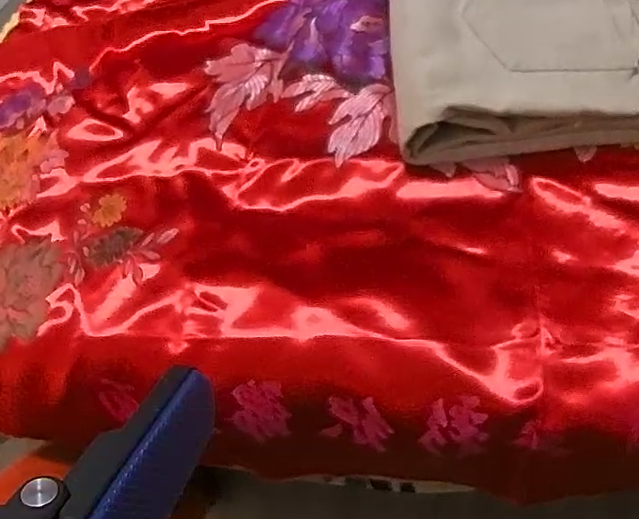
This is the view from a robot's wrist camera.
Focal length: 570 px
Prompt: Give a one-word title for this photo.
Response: Fabrics

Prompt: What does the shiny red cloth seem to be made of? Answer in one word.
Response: Satin

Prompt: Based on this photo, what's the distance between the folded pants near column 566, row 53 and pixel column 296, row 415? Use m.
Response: 0.289

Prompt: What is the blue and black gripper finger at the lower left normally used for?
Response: It is used for gripping and picking up objects.

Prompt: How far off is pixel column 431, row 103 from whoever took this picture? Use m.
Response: 0.342

